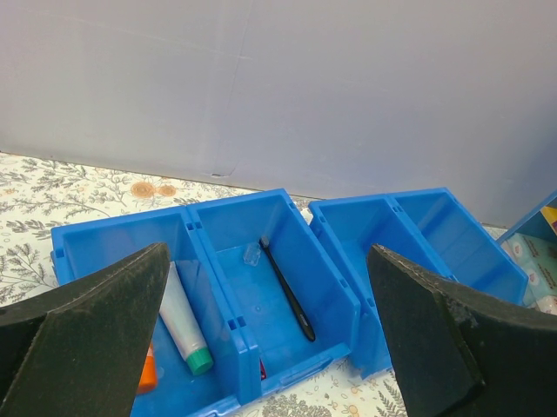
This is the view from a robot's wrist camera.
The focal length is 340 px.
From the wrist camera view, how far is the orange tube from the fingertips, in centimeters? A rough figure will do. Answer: approx. 30 cm
